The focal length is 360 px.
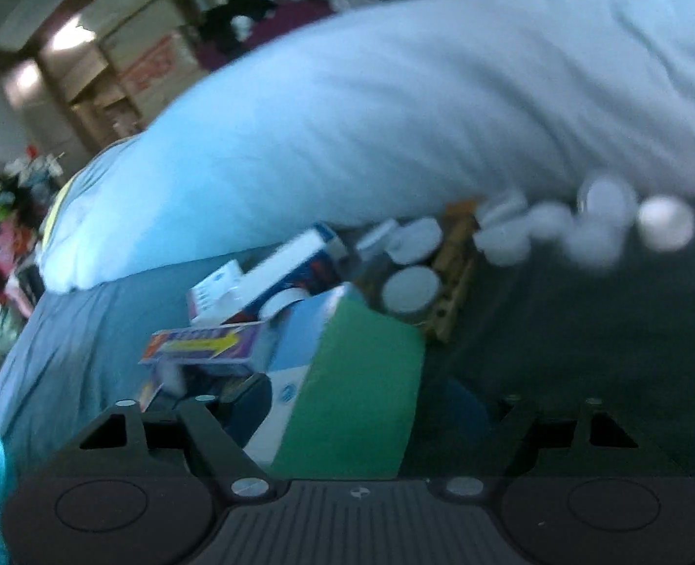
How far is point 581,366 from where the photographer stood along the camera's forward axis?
13.9cm

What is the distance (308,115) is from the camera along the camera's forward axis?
295mm

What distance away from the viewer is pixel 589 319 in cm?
15.3

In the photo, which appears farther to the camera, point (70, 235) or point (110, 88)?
point (110, 88)

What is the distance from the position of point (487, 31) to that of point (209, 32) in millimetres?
1592

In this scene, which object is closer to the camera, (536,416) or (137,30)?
(536,416)

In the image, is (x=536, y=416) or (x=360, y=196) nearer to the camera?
(x=536, y=416)

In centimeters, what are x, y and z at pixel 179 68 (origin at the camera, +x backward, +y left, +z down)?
(-132.2, 76.5, -97.0)

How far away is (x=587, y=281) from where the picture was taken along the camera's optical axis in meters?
0.168

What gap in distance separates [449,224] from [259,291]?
139mm

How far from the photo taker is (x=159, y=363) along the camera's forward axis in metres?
0.220

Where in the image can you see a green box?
(352, 387)

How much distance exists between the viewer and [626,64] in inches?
6.44

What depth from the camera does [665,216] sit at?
0.153 m

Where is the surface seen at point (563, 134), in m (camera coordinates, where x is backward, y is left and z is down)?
(-0.196, -0.141, -0.100)

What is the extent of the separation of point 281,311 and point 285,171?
14.7 cm

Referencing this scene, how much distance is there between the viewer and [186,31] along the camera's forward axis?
1.271 meters

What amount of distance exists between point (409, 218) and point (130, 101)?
178.6 cm
